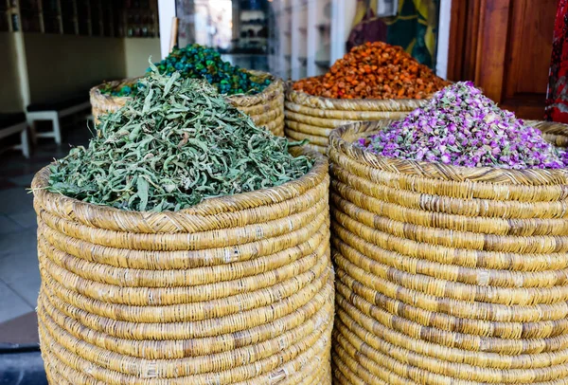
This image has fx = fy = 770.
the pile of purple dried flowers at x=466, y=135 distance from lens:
1.44 m
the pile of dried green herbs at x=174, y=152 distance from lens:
1.27 m
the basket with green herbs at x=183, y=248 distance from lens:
1.16 m
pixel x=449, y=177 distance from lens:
1.28 m
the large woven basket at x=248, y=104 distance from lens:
1.85 m
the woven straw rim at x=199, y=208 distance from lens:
1.16 m
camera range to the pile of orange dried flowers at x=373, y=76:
2.12 m
